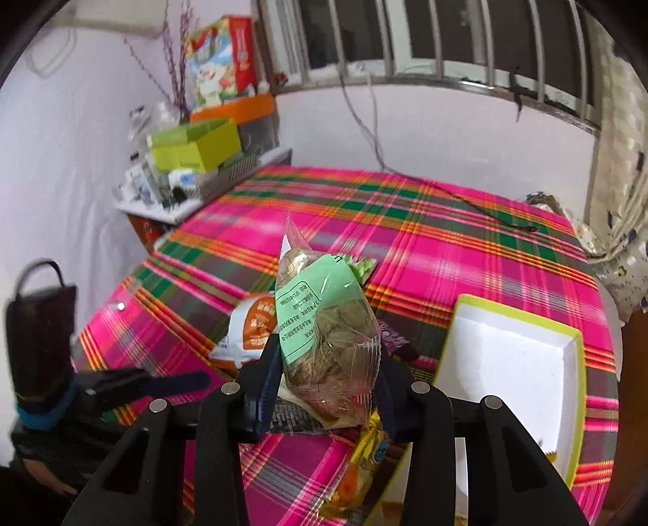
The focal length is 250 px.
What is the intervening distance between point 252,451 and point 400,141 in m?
0.74

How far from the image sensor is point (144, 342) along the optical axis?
253 mm

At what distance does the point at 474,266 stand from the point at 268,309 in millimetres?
249

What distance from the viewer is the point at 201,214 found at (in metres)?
0.48

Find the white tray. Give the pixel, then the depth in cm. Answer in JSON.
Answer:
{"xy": [510, 364], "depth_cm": 17.2}

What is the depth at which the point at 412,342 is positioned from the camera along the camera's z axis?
0.710 ft

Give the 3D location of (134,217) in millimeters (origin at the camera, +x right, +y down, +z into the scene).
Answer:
(-893, -276, 906)

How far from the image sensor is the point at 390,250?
0.31 meters

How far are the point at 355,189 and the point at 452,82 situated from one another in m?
0.42

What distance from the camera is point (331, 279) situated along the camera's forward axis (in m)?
0.12

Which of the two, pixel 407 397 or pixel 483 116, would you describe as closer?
pixel 407 397

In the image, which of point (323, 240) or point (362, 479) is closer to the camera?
point (362, 479)

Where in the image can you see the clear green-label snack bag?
[324, 336]

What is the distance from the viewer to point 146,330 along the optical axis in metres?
0.27

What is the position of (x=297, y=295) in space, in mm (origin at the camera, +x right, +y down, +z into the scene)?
(-14, 10, 130)

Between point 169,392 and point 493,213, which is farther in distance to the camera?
point 493,213

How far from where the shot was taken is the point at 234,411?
71 millimetres

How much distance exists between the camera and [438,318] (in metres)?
0.23

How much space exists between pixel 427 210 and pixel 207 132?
21.51 inches
